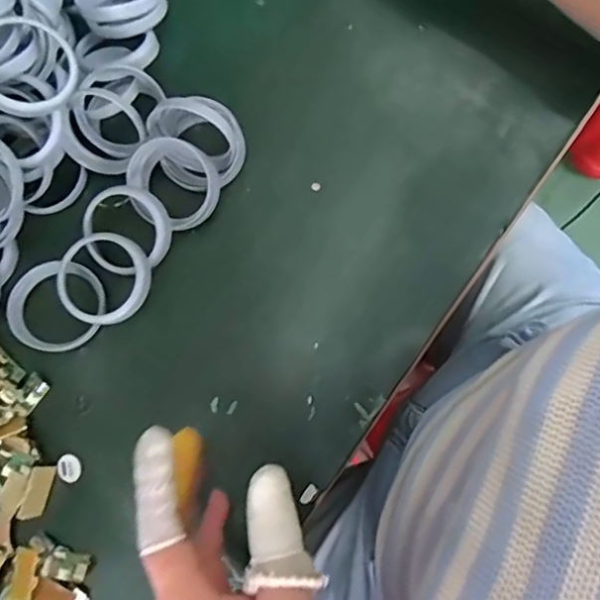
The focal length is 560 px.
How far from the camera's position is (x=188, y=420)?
0.373m

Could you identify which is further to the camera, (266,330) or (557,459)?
(266,330)

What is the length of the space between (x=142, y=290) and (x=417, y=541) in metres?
0.233

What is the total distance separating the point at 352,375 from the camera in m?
0.365

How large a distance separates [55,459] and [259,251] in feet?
0.610

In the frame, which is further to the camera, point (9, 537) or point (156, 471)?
point (9, 537)

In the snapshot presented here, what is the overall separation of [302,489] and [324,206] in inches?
7.27

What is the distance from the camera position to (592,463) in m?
0.219

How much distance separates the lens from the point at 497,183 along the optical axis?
0.373 m

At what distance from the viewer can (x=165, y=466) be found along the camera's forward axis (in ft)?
0.916

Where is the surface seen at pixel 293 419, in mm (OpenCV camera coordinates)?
(-3, 75, 365)

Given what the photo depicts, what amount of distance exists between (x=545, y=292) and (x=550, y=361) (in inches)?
10.44

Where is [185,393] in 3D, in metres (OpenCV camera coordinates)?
(-0.074, 0.060, 0.376)

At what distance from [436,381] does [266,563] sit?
27.7 cm

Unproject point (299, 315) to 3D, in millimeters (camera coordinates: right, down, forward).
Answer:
(0, 9, 374)

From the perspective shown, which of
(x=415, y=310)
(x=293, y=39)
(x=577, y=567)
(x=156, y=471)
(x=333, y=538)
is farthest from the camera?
(x=333, y=538)

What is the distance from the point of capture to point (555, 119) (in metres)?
0.376

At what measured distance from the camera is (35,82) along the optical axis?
0.355 meters

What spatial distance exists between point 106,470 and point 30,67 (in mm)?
262

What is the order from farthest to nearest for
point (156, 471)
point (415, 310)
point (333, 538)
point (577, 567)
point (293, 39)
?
point (333, 538) > point (293, 39) > point (415, 310) > point (156, 471) > point (577, 567)

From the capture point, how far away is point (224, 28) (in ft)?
1.358

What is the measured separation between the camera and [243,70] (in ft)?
1.334

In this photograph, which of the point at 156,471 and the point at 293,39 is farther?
the point at 293,39
